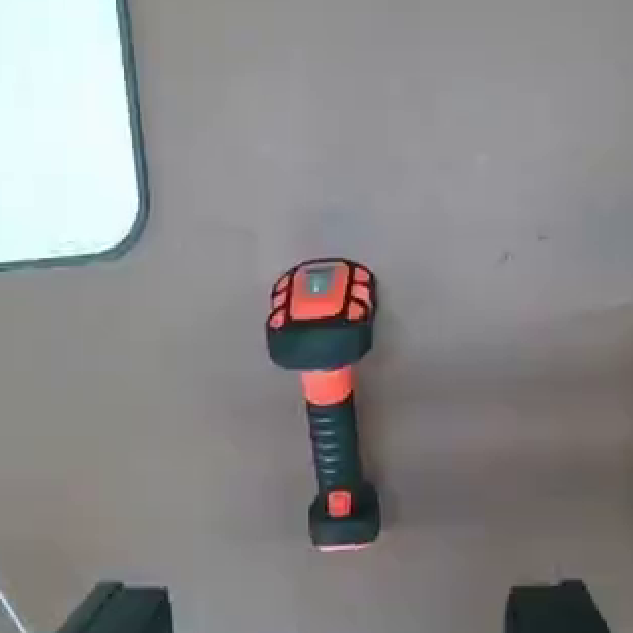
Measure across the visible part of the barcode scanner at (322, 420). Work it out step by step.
Physical span ≈ 20.7 cm
Endpoints: (320, 258), (325, 548)
Span in the image = √((325 − 320)² + (548 − 258)²) = 290 px
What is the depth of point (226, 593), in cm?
61.1
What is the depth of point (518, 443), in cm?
59.0
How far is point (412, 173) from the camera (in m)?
0.568
